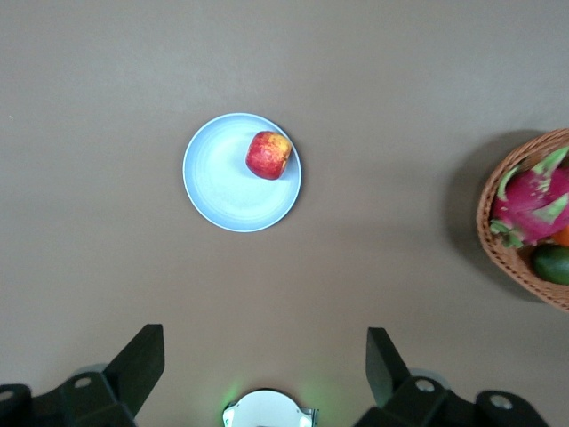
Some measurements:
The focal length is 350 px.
How far is the spot at pixel (x=467, y=143) from where the picture was taken?
566 mm
Depth comparison between the spot at pixel (x=98, y=387) and the spot at pixel (x=27, y=354): which is farther?
The spot at pixel (x=27, y=354)
Estimate the distance between the camera and the spot at pixel (x=170, y=44).
552 mm
Roughly how far is the spot at pixel (x=27, y=354) from the spot at pixel (x=170, y=44) in the actual scene?
702 mm
Where along the depth axis is the spot at pixel (x=166, y=321), counting from the camera?
691 mm
What is the direct line distance between the spot at pixel (x=166, y=321) and the spot at pixel (x=467, y=143)?
646 mm
is the spot at pixel (x=463, y=368) closer than 450 mm to the camera
(yes/no)
No
Say the depth of the spot at pixel (x=228, y=319).
681 mm
